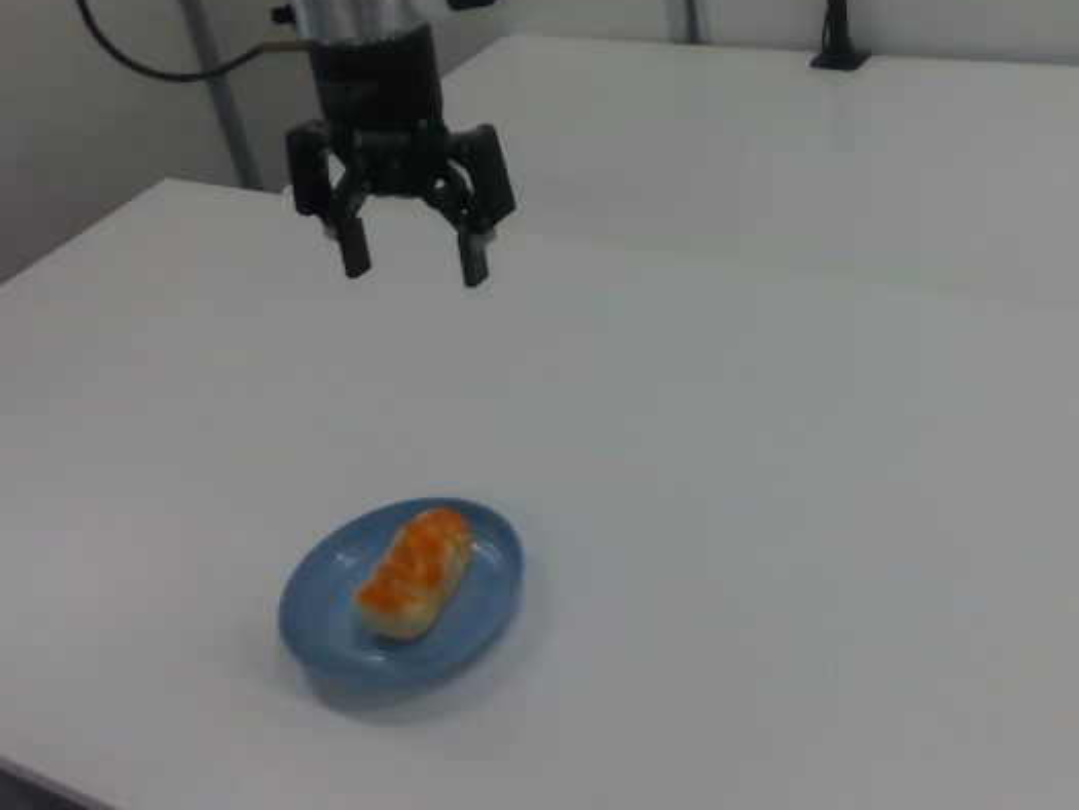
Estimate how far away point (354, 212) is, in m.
0.840
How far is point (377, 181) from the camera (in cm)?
80.1
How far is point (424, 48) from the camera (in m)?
0.760
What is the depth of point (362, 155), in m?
0.786
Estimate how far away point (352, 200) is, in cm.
81.3
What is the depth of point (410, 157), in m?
0.782
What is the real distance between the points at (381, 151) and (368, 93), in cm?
5.2
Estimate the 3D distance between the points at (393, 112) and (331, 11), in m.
0.069
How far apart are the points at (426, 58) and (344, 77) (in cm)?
5.2
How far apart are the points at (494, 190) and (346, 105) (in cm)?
10.4
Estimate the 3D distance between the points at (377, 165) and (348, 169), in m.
0.019
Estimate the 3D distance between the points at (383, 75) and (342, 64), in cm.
2.4
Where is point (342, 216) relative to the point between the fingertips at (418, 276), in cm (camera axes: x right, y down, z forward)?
-4.8, -3.9, -1.4
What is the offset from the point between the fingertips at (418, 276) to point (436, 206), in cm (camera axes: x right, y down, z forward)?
2.1, -4.2, -5.1
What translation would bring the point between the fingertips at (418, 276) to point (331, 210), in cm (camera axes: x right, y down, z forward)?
-5.5, -4.3, -1.3
